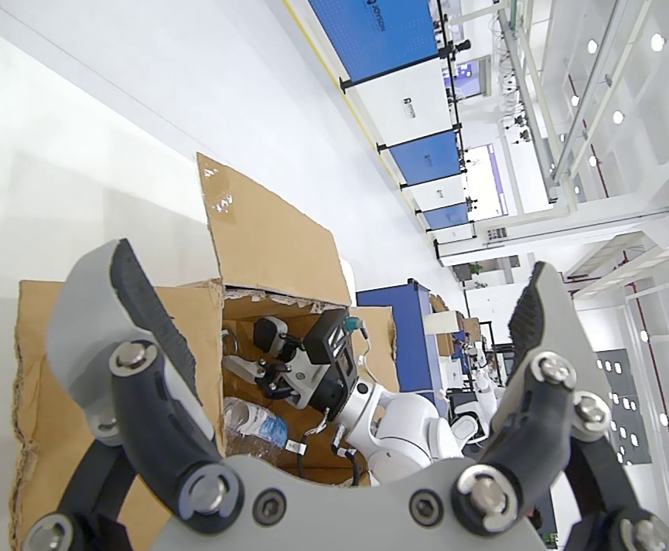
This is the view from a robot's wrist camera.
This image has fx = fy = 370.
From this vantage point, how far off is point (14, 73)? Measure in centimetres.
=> 30.8 cm
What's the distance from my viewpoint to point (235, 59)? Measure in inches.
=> 76.9 in
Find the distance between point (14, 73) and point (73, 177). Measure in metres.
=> 0.099 m
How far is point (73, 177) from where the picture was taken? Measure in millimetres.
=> 352 mm
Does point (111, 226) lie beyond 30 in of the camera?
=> no
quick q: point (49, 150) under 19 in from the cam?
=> yes
